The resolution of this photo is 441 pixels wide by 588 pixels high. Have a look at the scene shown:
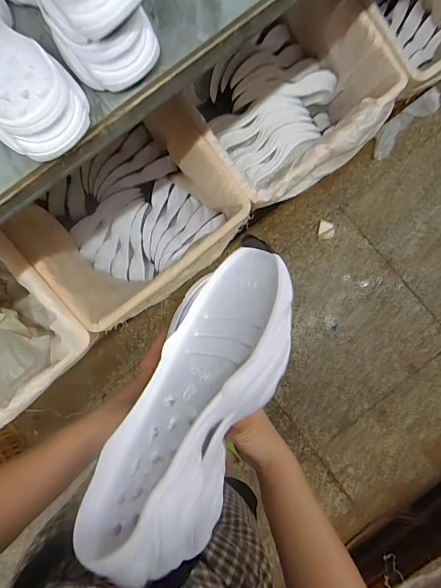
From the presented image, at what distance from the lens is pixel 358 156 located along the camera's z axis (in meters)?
1.31

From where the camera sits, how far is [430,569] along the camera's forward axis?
2.543ft

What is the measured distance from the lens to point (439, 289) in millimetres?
1236

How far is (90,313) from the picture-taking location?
32.04 inches

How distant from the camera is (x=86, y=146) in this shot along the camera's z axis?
1.287 ft

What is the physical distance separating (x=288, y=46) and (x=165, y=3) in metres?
0.77

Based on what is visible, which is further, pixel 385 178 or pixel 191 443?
pixel 385 178

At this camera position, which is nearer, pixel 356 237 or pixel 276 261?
pixel 276 261

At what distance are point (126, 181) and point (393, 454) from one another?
122.7 centimetres

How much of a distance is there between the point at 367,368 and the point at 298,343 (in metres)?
0.25

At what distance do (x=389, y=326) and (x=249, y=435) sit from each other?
1.01 meters

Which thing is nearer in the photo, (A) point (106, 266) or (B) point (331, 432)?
(A) point (106, 266)

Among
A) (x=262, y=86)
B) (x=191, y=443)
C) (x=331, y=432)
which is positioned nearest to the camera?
(x=191, y=443)

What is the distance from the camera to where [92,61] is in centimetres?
34.4

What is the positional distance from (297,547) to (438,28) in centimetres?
142.9

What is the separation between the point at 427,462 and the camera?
116.3 centimetres

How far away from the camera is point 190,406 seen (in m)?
0.29

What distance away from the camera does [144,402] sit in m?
0.31

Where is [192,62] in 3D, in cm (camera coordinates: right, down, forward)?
(-3.0, -25.1, 39.4)

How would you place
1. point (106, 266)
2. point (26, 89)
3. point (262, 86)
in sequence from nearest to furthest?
point (26, 89)
point (262, 86)
point (106, 266)

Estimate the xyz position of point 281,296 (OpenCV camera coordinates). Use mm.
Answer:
(46, 2, 270)

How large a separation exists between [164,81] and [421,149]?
4.077ft

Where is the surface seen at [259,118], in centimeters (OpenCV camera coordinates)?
(10.9, -48.6, 99.8)
